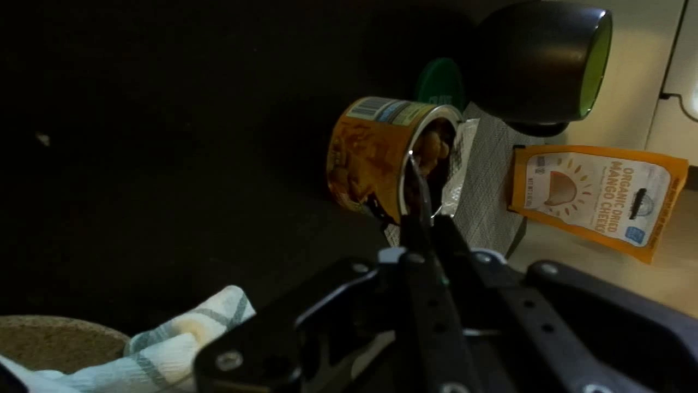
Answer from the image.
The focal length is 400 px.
Where along the depth axis is the can @ (368, 156), counting from the camera (millimetres)?
Answer: 242 mm
Where along the depth axis is the green lid @ (441, 82), counting from the camera (millimetres)?
Answer: 350 mm
Where along the depth axis is the spot at pixel (650, 135), counting from the camera (millimetres)?
Answer: 631 mm
Where along the depth axis is the spot at pixel (374, 27), counting from the camera (millimetres)?
Answer: 275 mm
